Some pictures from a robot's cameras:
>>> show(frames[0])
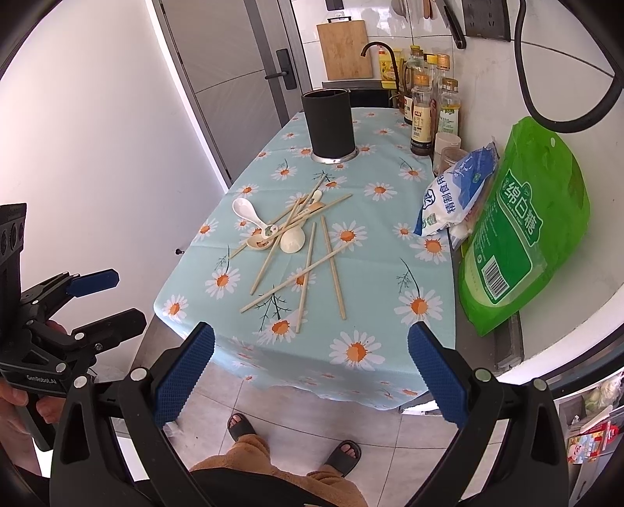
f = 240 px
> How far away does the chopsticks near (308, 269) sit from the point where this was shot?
approximately 33.9 cm
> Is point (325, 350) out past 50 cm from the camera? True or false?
false
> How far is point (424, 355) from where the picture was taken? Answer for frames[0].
approximately 9.0 cm
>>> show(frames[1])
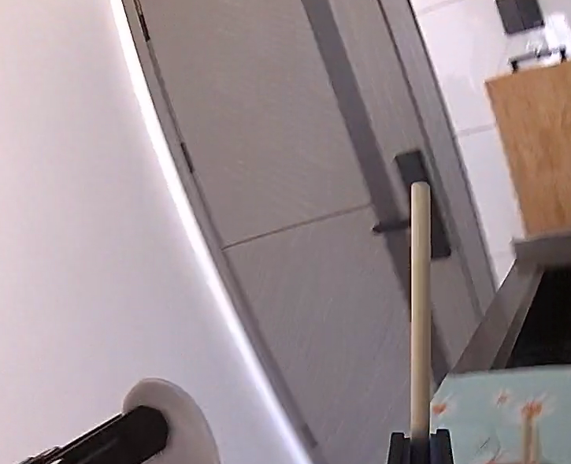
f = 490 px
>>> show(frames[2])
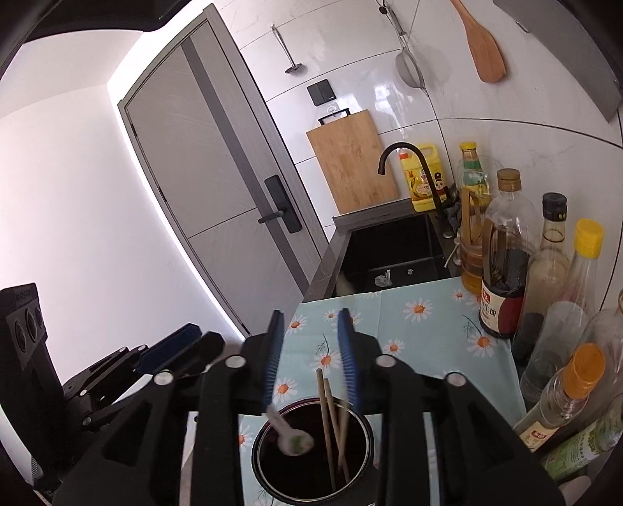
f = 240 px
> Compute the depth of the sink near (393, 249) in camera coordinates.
approximately 89.4 cm
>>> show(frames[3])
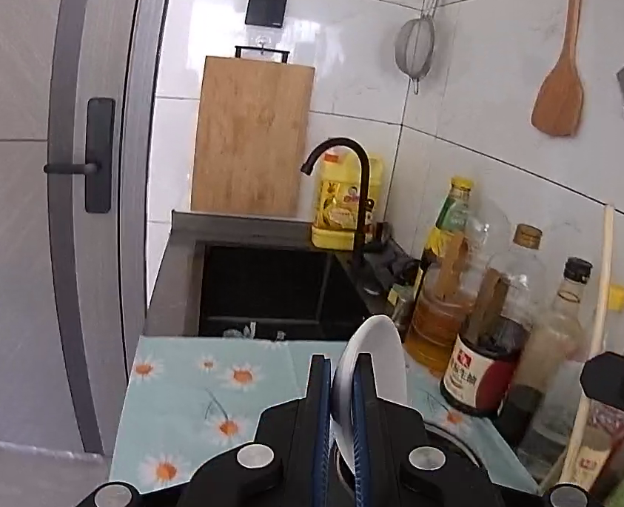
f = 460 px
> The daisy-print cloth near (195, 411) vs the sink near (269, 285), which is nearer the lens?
the daisy-print cloth
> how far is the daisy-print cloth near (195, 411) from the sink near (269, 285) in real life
approximately 58.7 cm
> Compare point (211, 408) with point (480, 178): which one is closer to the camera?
point (211, 408)
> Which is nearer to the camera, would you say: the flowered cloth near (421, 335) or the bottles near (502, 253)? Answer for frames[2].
the bottles
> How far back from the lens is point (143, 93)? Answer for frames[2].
approximately 88.5 cm
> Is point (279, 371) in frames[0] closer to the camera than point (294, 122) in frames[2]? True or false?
true
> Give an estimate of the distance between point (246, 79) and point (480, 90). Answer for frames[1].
approximately 66.7 cm
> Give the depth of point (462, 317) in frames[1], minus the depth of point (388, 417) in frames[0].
32.6 cm
